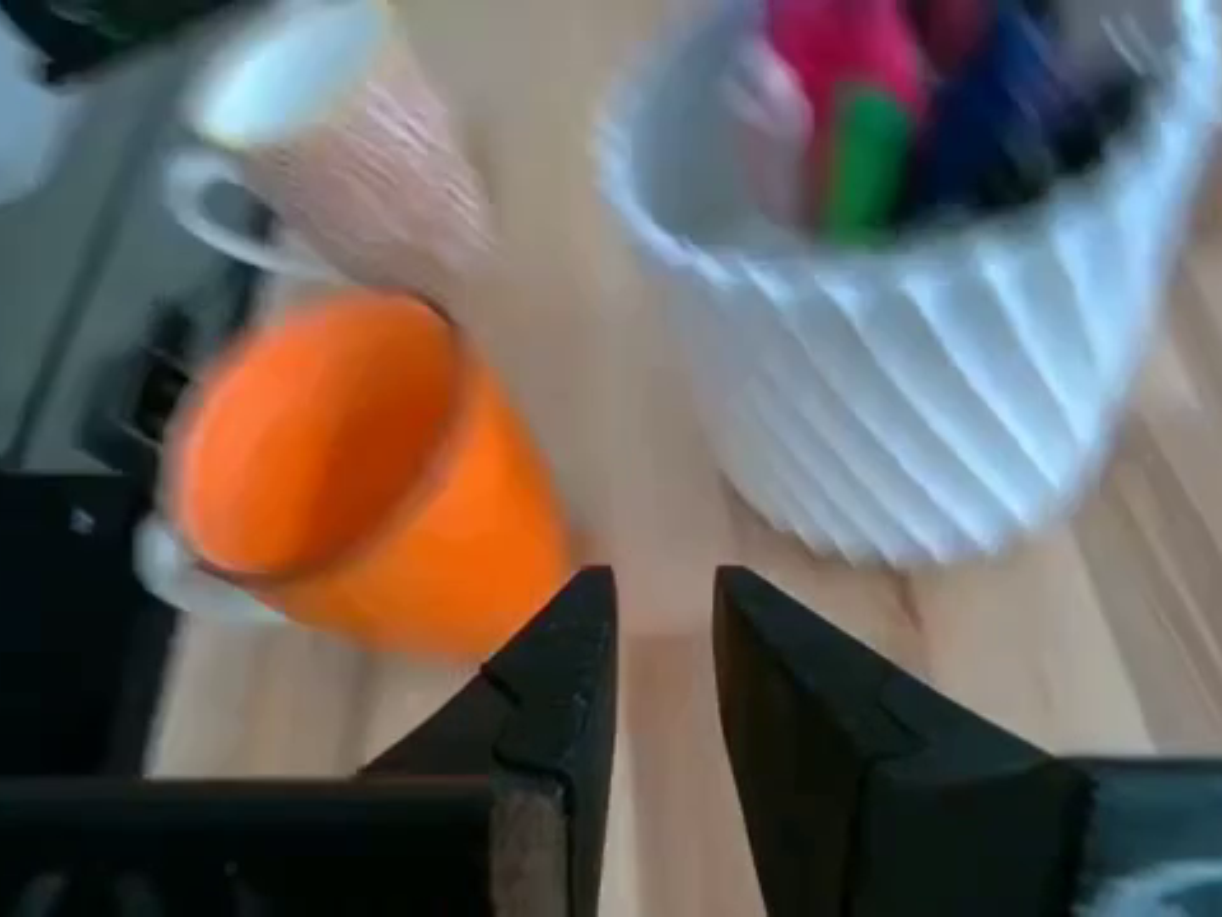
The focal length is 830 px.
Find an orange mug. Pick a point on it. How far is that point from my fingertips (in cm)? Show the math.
Where the fingertips would meet: at (666, 601), depth ≈ 10.9 cm
Orange mug: at (357, 475), depth ≈ 26.7 cm
Ahead = object depth - fingertip depth = 26.7 - 10.9 = 15.8 cm
Right of the fingertips ≈ -8.4 cm
Down from the fingertips ≈ -1.4 cm
Total distance = √(ahead² + right² + down²) = √(15.8² + (-8.4)² + (-1.4)²) = 17.9 cm
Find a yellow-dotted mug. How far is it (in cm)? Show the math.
Location: (319, 115)
Opposite edges: (186, 119), (462, 153)
Apparent size = √((462 - 186)² + (153 - 119)²) = 278 px
Physical size ≈ 10.4 cm
Depth = focal length · physical size / apparent size = 830 · 10.4 / 278 = 31.1 cm
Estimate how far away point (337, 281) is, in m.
0.407
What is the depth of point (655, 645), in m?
0.256
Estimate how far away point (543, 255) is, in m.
0.364
